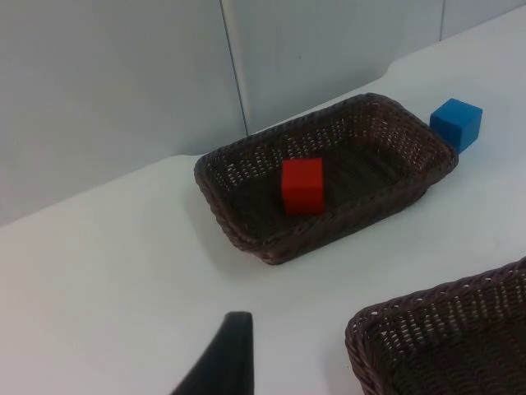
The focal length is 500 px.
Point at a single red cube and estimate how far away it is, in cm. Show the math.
Pixel: (303, 186)
Edge pixels: (302, 158), (302, 214)
Size in pixels = 214 − 158 = 56 px
Physical size ≈ 7.0 cm
Depth = focal length × physical size ÷ size in pixels = 500 × 7.0 ÷ 56 = 62.5 cm
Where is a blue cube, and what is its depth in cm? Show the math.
Pixel: (458, 123)
Edge pixels: (442, 105), (477, 139)
Size in pixels = √((477 − 442)² + (139 − 105)²) = 49 px
Physical size ≈ 6.9 cm
Depth = focal length × physical size ÷ size in pixels = 500 × 6.9 ÷ 49 = 70.4 cm
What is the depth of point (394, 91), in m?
0.831
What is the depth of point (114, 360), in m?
0.545
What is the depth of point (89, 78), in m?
0.656
